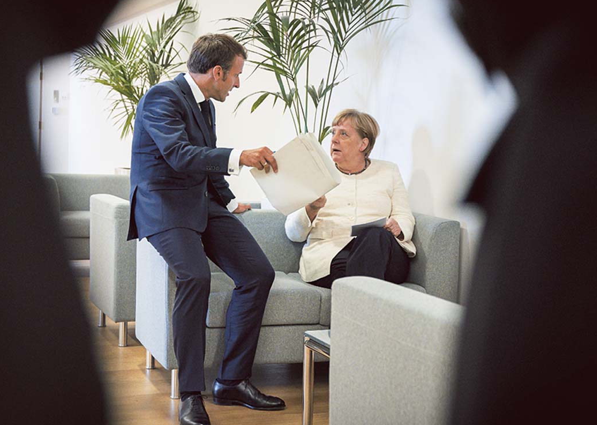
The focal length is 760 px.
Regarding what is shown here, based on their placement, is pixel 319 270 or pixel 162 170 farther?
pixel 319 270

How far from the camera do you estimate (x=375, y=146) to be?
3.84m

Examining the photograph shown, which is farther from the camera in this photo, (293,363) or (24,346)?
(293,363)

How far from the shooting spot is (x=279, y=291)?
2899 mm

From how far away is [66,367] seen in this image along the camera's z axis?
0.24 m

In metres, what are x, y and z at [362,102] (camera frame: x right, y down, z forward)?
(0.33, -0.57, 3.95)

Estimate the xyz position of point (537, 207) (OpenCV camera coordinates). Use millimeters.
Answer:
(91, -2, 292)

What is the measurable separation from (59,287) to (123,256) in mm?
3281

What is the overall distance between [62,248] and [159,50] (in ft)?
17.6

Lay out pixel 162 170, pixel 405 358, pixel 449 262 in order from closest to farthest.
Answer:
pixel 405 358 < pixel 162 170 < pixel 449 262

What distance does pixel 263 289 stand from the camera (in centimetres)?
275

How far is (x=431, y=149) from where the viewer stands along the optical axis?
3292 mm

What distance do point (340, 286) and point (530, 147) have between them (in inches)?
46.0

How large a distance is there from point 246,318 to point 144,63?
137 inches

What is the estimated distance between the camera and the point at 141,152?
2.55 meters

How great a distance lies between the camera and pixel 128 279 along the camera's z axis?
344 centimetres

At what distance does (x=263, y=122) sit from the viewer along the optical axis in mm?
5348

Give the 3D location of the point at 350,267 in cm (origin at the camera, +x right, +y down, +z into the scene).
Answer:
(20, 21, 294)

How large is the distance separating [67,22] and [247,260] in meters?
2.55

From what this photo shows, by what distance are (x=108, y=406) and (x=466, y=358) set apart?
0.14 metres

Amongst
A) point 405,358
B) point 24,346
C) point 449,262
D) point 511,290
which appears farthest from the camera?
point 449,262

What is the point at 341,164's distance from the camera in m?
3.33

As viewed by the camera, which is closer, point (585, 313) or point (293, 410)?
point (585, 313)
